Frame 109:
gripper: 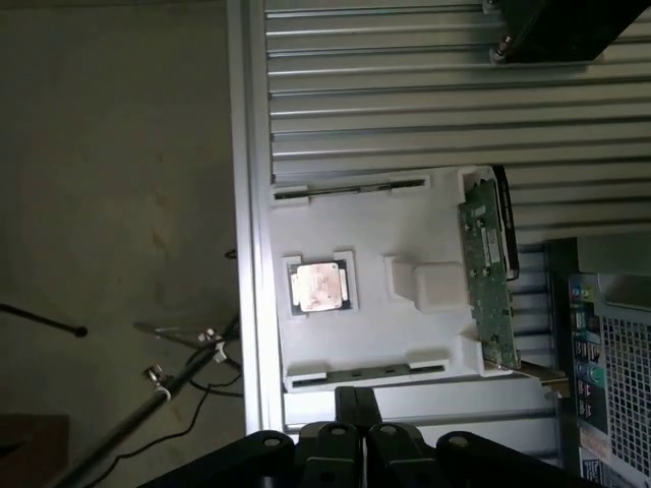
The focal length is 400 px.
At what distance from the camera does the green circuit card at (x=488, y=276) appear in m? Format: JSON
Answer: {"estimate_m": 0.32}
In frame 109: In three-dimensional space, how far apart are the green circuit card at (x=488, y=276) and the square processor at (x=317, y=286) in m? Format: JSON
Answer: {"estimate_m": 0.14}
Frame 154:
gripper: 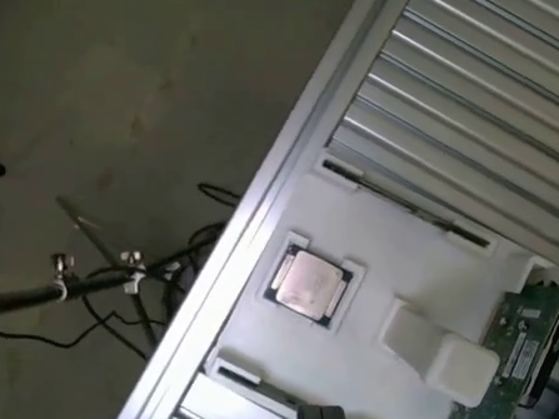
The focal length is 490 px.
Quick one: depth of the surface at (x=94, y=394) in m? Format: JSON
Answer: {"estimate_m": 1.19}
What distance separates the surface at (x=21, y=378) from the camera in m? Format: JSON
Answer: {"estimate_m": 1.20}
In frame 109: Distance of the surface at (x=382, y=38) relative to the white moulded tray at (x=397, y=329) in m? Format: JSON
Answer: {"estimate_m": 0.28}
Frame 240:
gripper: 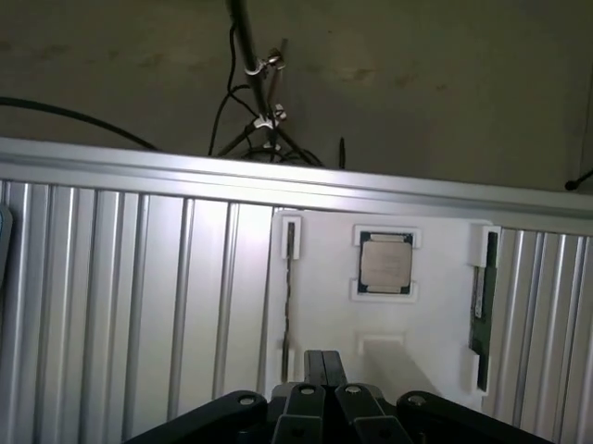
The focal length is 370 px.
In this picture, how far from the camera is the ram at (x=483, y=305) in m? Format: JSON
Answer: {"estimate_m": 0.31}
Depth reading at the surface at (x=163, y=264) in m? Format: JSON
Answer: {"estimate_m": 0.32}
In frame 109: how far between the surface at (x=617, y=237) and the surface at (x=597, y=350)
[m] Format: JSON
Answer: {"estimate_m": 0.11}
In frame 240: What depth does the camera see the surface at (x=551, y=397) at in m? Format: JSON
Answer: {"estimate_m": 0.34}
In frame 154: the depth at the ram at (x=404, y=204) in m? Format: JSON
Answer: {"estimate_m": 0.36}
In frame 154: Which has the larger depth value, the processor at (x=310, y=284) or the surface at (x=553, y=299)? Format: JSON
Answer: {"estimate": "processor at (x=310, y=284)"}
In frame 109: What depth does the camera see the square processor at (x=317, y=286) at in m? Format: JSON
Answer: {"estimate_m": 0.36}
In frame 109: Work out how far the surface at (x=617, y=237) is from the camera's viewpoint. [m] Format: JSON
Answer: {"estimate_m": 0.28}
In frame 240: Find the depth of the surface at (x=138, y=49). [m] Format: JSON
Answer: {"estimate_m": 1.15}
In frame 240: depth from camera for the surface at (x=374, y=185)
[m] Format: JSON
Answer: {"estimate_m": 0.33}
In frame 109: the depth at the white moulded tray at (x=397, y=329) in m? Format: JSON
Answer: {"estimate_m": 0.37}
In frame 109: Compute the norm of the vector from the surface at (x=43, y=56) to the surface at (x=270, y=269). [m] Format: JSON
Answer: {"estimate_m": 1.42}
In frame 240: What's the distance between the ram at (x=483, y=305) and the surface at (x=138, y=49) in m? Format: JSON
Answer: {"estimate_m": 1.24}
